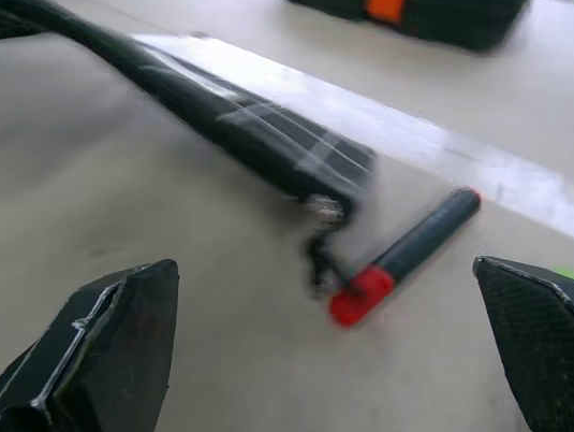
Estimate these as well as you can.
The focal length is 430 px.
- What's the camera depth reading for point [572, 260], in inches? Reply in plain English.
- Somewhere near 8.5 inches.
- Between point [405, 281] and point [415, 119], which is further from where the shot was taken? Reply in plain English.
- The farther one is point [415, 119].
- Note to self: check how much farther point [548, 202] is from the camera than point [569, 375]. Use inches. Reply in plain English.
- I'd say 7.0 inches.
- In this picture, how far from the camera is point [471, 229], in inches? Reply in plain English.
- I'd say 8.8 inches.
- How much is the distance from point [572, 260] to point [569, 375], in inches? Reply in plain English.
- Just about 7.0 inches.
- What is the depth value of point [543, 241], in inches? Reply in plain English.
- That's 8.8 inches.
